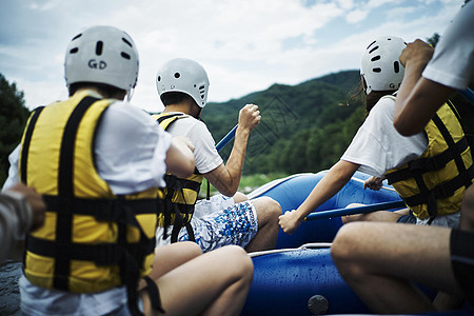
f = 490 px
Which is further into the scene, the yellow life jacket at 82,206 or the paddle at 354,210?
the paddle

Which is further into the scene, the person in white t-shirt at 386,150 or the white helmet at 102,58?
the person in white t-shirt

Which is further into the scene, the spot at 74,195 or the spot at 321,230?
the spot at 321,230

